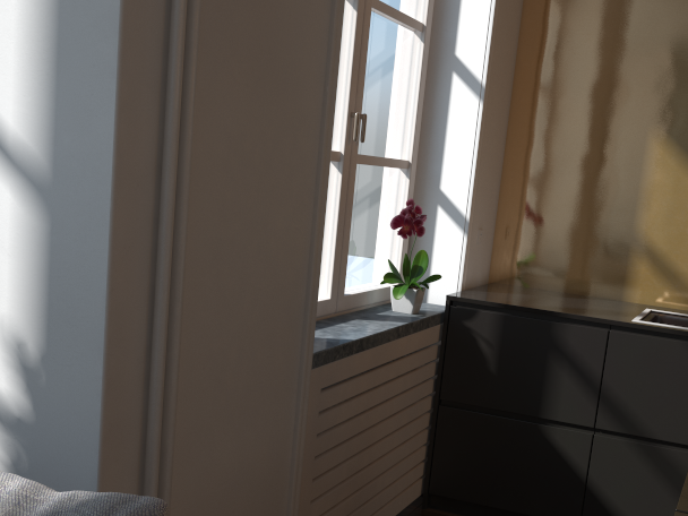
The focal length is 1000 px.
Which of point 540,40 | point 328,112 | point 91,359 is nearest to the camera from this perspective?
point 91,359

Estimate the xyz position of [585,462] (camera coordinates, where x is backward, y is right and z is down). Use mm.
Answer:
(-3725, 924, 777)

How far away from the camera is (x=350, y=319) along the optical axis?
3.54m

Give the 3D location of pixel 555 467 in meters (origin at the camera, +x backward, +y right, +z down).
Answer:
(-3.77, 0.82, 0.81)

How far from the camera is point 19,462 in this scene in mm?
2055

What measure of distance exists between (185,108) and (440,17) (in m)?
2.26

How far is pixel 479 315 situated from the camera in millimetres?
3868

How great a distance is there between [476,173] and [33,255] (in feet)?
7.94

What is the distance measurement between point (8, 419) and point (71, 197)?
0.48 m

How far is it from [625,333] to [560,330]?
0.24 meters

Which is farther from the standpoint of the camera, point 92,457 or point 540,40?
point 540,40

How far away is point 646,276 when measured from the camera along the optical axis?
169 inches

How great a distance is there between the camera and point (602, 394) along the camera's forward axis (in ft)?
12.1

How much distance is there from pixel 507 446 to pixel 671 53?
1.78 metres

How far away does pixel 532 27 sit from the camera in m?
4.45

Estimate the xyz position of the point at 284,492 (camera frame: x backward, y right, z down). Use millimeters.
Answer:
(-2796, -170, 663)

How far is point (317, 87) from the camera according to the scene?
8.79 ft

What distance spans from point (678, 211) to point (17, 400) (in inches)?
120

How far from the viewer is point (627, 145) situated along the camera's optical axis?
4.30 m

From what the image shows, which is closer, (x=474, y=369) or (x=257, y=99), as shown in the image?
(x=257, y=99)

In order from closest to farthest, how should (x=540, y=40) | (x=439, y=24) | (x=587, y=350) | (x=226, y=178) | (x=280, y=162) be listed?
(x=226, y=178), (x=280, y=162), (x=587, y=350), (x=439, y=24), (x=540, y=40)

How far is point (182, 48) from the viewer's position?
2.02 m

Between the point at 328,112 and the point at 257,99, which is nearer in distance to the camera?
the point at 257,99
